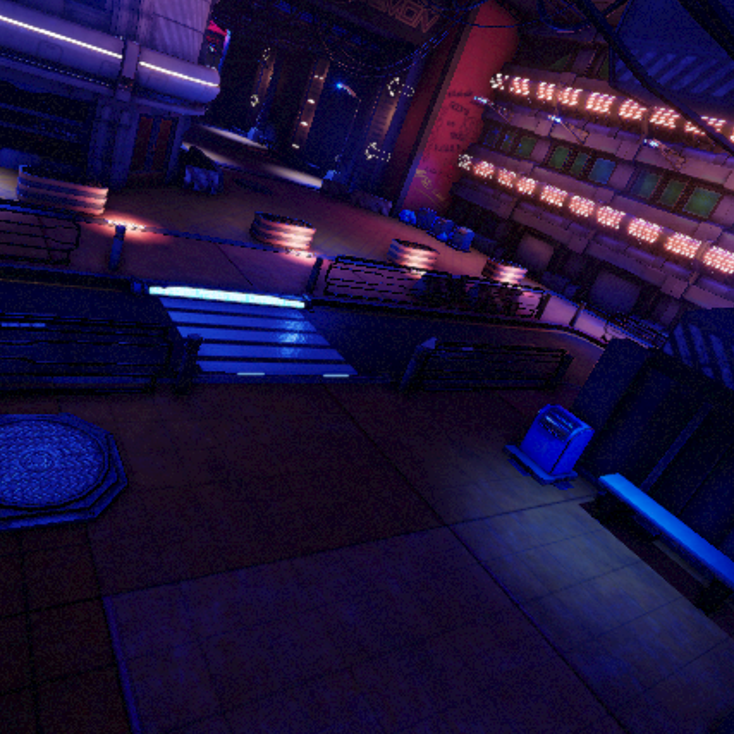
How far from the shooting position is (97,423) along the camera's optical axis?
24.6ft

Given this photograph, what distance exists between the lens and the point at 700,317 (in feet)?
35.1

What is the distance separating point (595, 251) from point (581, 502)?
2019 centimetres

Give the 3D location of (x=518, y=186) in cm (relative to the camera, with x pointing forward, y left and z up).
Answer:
(3058, -814, 1000)

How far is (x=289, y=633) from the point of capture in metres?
5.96

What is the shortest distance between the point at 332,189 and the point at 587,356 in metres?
18.1

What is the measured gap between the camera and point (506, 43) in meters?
31.1

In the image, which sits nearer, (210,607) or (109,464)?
(210,607)

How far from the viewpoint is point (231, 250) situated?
16536 mm

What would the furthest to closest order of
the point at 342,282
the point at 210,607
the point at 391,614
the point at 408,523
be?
the point at 342,282 > the point at 408,523 > the point at 391,614 > the point at 210,607

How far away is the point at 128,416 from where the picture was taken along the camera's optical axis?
789cm

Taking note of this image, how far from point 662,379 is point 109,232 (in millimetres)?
13374

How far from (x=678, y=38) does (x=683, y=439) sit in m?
7.96

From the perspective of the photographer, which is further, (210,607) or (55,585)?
(210,607)

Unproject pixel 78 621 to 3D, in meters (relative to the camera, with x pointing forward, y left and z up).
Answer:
(5.11, 2.74, -2.39)

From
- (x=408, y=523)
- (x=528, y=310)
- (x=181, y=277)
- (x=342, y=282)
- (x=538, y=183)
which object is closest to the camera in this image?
(x=408, y=523)

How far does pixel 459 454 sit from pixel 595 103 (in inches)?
940

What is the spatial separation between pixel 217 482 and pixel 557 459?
655 centimetres

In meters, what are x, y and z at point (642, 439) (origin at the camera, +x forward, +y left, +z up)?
(11.09, -5.08, -1.29)

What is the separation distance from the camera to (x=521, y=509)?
9851 millimetres

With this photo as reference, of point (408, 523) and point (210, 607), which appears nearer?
point (210, 607)

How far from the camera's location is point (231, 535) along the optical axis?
22.2 feet

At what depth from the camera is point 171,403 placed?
28.2 ft
